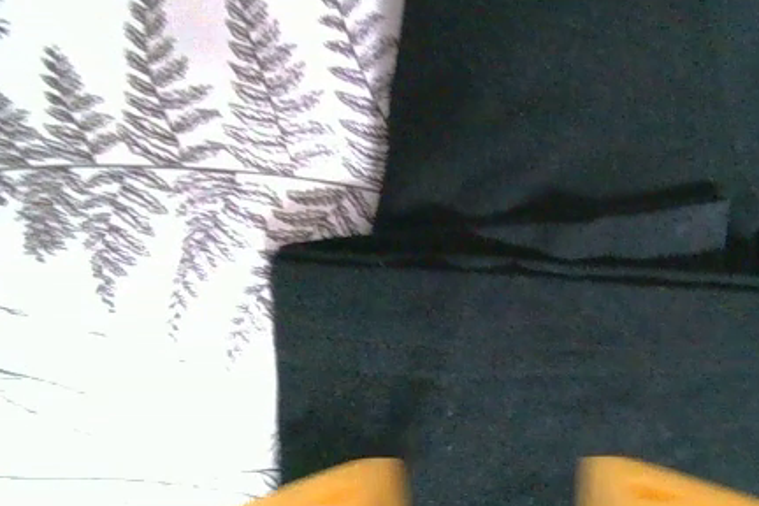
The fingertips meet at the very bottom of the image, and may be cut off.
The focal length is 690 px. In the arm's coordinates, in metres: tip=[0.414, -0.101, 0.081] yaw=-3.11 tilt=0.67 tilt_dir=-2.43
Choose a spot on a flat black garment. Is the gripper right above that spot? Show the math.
Flat black garment: at (686, 25)
Going straight down, the gripper lands at: (355, 397)
Error right in the picture ≈ 0.087 m
Error up in the picture ≈ 0.082 m
Picture right, in the arm's axes = (cos(yaw), sin(yaw)) = (cos(-3.11), sin(-3.11)) = (-1.000, -0.032)
Picture up, in the arm's axes = (-sin(yaw), cos(yaw)) = (0.032, -1.000)
Move = error right × picture right + error up × picture up = 0.087 × (-1.000, -0.032) + 0.082 × (0.032, -1.000) = (-0.084, -0.085) m
Goal = tip + move = (0.414, -0.101) + (-0.084, -0.085) = (0.330, -0.186) m
Length of the move = √((-0.084)² + (-0.085)²) = 0.120 m
Lined up (within 0.02 m)? 0.120 ≥ 0.02, so no
